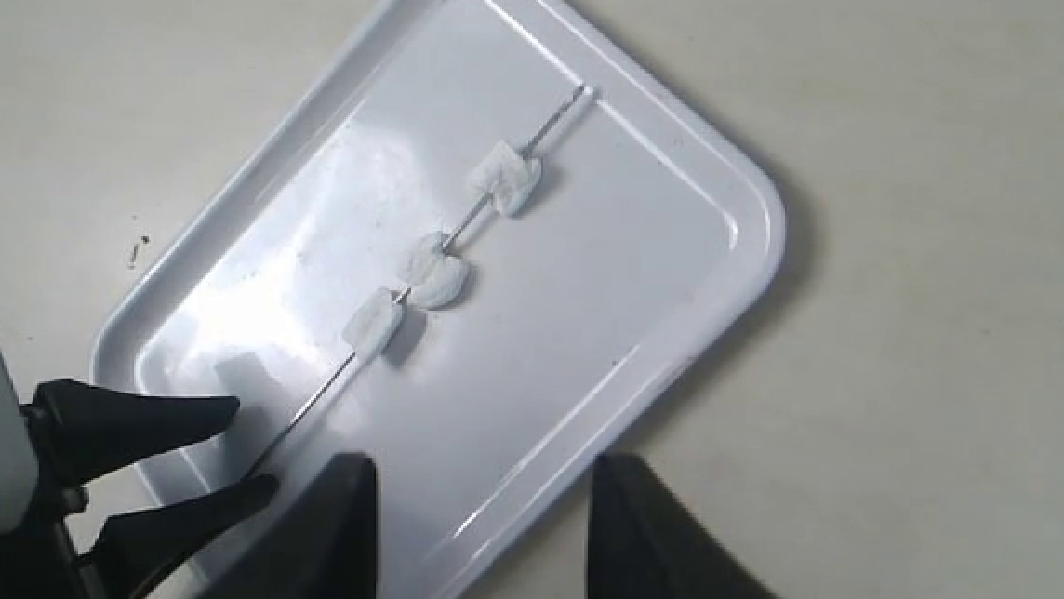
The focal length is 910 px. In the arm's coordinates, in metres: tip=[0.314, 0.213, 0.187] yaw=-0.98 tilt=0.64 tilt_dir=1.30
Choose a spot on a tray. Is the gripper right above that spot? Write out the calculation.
Tray: at (648, 239)
Going straight down, the gripper lands at: (744, 443)
Offset right in the picture ≈ -0.031 m
Offset up in the picture ≈ 0.069 m
Picture right, in the arm's axes = (cos(yaw), sin(yaw)) = (cos(-0.98), sin(-0.98)) = (0.557, -0.830)
Picture up, in the arm's axes = (-sin(yaw), cos(yaw)) = (0.830, 0.557)
Move = offset right × picture right + offset up × picture up = -0.031 × (0.557, -0.830) + 0.069 × (0.830, 0.557) = (0.040, 0.064) m
Target = tip + move = (0.314, 0.213) + (0.040, 0.064) = (0.354, 0.277) m
Length of the move = √(0.040² + 0.064²) = 0.075 m
Lined up (within 0.02 m)? 0.075 ≥ 0.02, so no
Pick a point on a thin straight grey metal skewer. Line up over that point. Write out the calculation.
Thin straight grey metal skewer: at (549, 127)
Going straight down, the gripper lands at: (744, 443)
Offset right in the picture ≈ -0.068 m
Offset up in the picture ≈ 0.113 m
Picture right, in the arm's axes = (cos(yaw), sin(yaw)) = (cos(-0.98), sin(-0.98)) = (0.557, -0.830)
Picture up, in the arm's axes = (-sin(yaw), cos(yaw)) = (0.830, 0.557)
Move = offset right × picture right + offset up × picture up = -0.068 × (0.557, -0.830) + 0.113 × (0.830, 0.557) = (0.056, 0.119) m
Target = tip + move = (0.314, 0.213) + (0.056, 0.119) = (0.370, 0.332) m
Length of the move = √(0.056² + 0.119²) = 0.132 m
Lined up before the move (within 0.02 m)? 0.132 ≥ 0.02, so no
